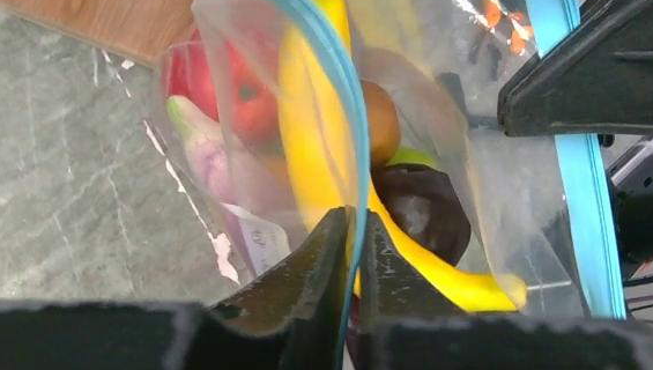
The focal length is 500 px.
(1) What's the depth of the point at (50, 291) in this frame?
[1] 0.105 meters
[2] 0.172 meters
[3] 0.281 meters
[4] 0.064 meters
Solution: 3
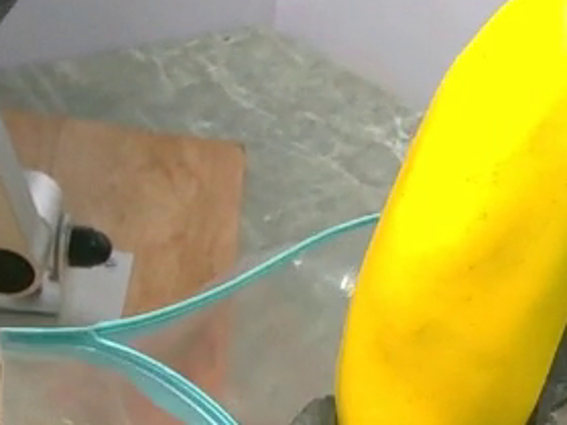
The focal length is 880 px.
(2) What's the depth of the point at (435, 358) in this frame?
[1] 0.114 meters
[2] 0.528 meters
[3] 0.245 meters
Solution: 1
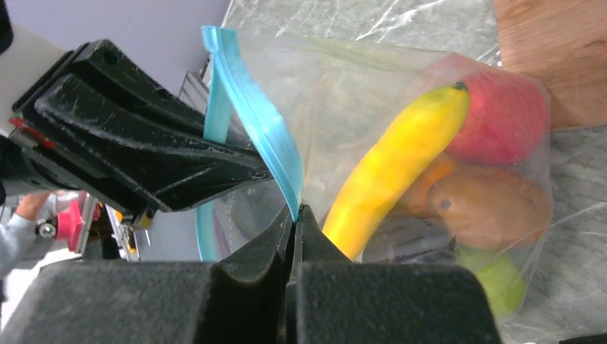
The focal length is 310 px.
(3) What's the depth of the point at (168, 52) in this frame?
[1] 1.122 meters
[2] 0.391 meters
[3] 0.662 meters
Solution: 3
